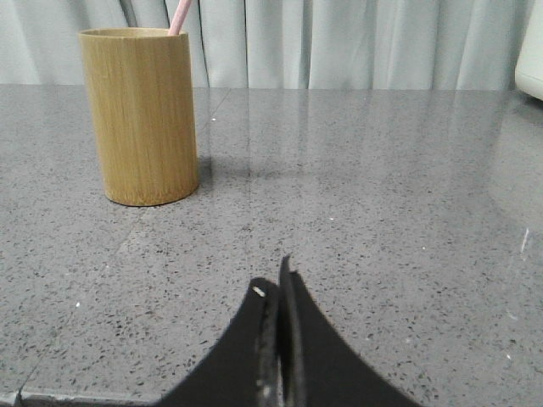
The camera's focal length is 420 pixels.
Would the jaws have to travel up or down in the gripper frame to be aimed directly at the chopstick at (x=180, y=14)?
up
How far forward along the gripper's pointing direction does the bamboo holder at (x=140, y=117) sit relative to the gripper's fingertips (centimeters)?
21.3 centimeters
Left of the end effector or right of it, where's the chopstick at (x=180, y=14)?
left
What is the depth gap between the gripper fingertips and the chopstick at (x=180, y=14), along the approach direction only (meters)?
0.233 meters
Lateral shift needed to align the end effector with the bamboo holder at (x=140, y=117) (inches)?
3.9 inches to the left
